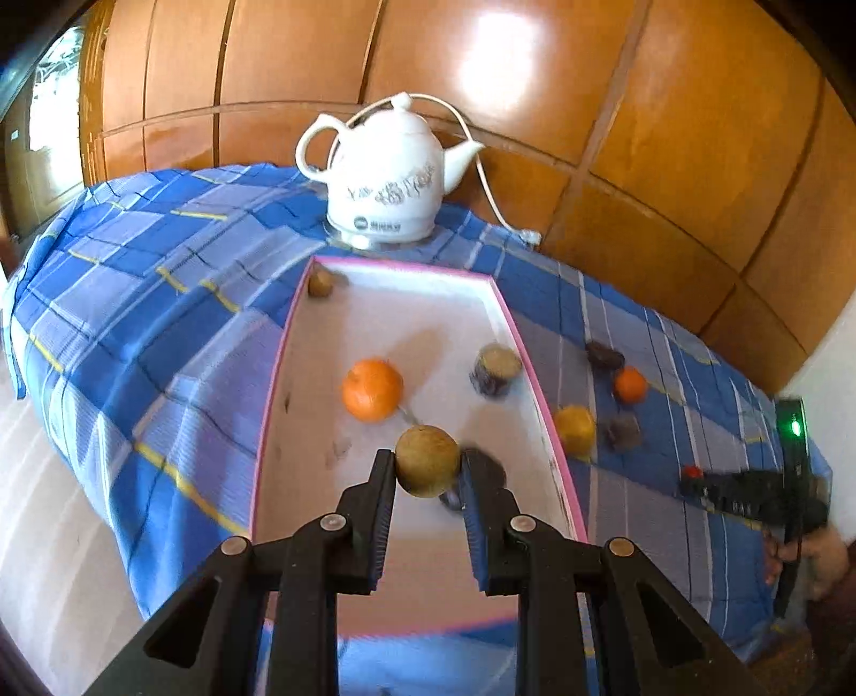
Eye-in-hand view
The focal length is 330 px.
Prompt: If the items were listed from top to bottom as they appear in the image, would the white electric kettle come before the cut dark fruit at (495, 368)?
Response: yes

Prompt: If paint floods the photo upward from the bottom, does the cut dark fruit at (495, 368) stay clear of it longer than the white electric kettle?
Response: no

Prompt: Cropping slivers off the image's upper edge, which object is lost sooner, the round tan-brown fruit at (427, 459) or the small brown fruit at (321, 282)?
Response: the small brown fruit

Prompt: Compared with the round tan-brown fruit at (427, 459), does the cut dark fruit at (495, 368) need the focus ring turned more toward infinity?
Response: yes

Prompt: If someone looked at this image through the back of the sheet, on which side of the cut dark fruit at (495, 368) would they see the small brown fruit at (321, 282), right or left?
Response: right

